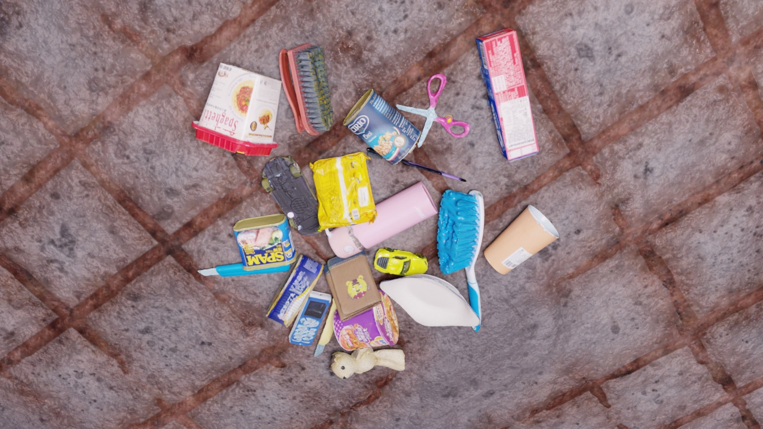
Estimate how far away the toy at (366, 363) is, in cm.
111.4
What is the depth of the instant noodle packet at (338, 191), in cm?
94.5
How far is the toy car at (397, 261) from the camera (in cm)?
104.1
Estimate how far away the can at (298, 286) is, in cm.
103.7
